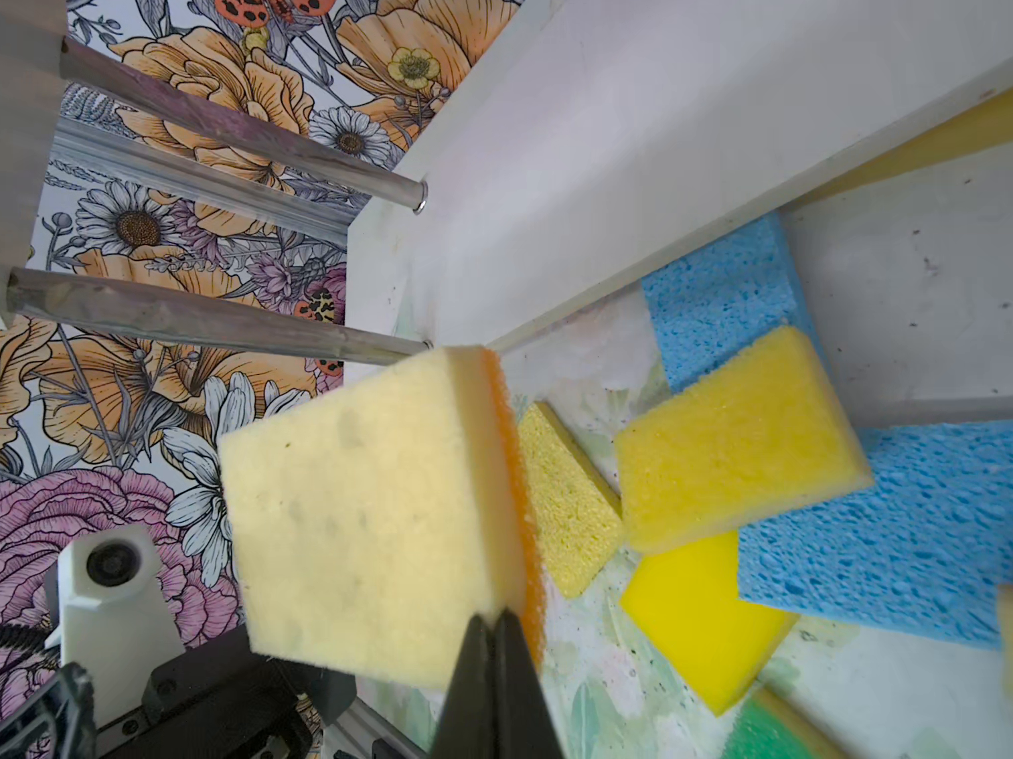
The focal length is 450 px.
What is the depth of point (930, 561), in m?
0.169
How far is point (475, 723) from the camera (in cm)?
6.6
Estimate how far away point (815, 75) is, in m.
0.184
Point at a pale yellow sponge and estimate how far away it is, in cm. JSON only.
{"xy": [373, 486], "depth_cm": 11.1}
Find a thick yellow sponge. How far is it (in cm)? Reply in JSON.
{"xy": [744, 450], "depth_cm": 20.3}
